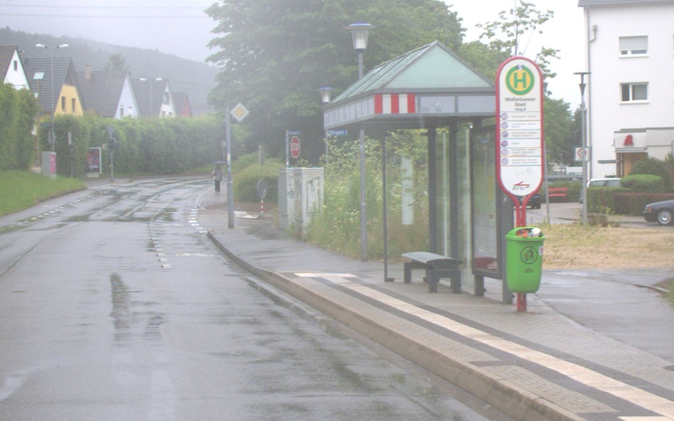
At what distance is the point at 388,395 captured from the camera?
12.0 metres

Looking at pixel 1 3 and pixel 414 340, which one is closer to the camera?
pixel 414 340

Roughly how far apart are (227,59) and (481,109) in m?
51.8

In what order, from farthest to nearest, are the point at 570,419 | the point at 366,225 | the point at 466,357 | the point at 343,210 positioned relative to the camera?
the point at 343,210
the point at 366,225
the point at 466,357
the point at 570,419

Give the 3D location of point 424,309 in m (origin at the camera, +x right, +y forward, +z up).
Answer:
(1.01, 18.32, -1.13)

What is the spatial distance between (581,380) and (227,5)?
195 ft

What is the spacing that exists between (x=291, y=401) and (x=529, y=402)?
1781 millimetres

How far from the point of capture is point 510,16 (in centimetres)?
2913

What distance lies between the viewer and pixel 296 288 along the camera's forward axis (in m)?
23.5

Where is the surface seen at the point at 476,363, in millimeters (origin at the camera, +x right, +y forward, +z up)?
(1096, 12516, -1196)

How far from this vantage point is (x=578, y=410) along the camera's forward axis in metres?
10.0

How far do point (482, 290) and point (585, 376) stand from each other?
407 inches

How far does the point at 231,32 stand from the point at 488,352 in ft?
190

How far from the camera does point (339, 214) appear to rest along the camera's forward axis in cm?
3487

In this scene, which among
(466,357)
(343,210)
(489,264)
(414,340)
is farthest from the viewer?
(343,210)

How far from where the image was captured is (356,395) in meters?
11.6

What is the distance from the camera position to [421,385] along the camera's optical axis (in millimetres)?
12447

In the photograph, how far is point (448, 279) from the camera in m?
20.9

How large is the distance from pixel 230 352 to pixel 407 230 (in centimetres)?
1438

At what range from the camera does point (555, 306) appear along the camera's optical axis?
63.4ft

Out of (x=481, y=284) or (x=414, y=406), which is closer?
(x=414, y=406)

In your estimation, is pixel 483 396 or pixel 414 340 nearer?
pixel 483 396

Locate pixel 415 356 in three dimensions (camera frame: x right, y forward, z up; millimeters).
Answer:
(712, 14352, -1311)
